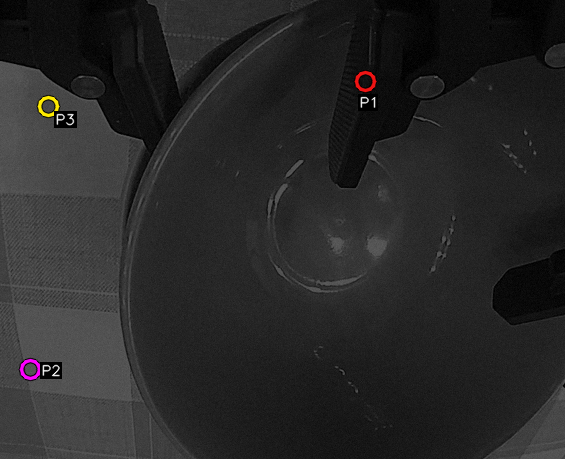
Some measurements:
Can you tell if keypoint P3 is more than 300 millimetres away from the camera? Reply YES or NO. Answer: NO
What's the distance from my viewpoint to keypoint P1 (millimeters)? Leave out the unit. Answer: 85
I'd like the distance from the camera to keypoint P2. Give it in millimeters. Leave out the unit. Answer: 267
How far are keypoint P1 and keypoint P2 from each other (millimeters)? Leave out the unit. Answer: 289
